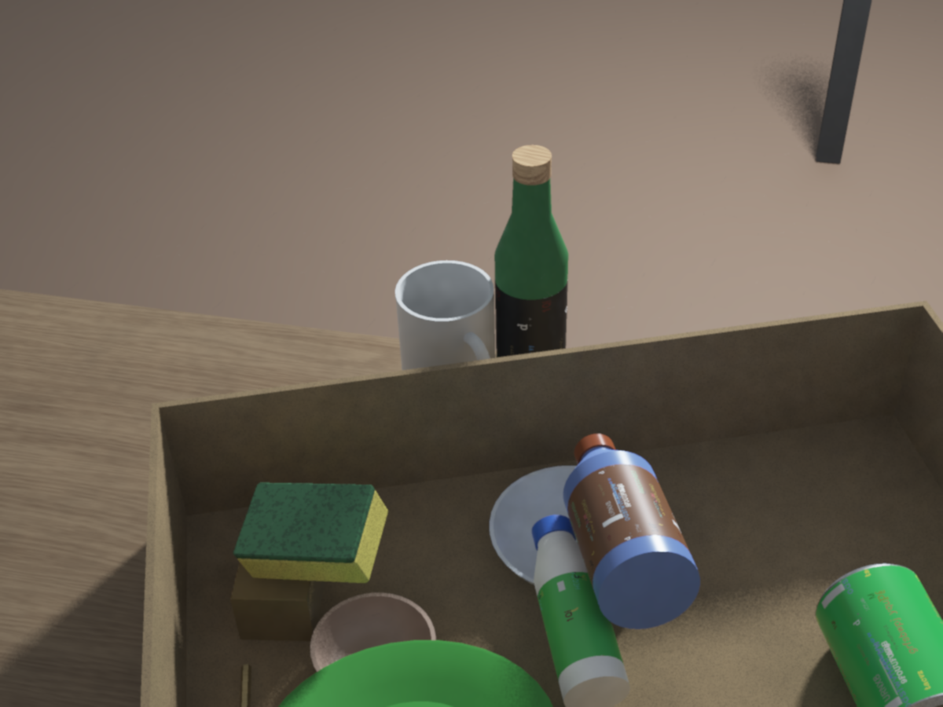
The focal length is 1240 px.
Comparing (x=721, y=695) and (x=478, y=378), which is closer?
(x=721, y=695)

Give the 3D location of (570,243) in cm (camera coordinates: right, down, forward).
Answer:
(21.3, -23.7, 266.6)

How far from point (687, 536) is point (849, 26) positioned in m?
2.006

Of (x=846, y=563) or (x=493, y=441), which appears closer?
(x=846, y=563)

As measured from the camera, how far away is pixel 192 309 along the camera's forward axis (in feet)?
8.286

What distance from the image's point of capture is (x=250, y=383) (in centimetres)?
110.3

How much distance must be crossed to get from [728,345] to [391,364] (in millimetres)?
313

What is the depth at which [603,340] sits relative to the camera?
2.417 meters

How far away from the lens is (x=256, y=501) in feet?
2.856

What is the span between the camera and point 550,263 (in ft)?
3.225

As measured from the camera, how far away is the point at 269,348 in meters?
1.140

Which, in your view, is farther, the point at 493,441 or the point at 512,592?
the point at 493,441

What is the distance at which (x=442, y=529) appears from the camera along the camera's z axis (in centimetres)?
96.3

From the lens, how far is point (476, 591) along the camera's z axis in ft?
3.007

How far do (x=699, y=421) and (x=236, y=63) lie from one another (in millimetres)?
2598

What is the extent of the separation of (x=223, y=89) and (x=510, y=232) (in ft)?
7.924

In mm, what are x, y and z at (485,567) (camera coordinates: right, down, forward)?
(10, 161, 934)
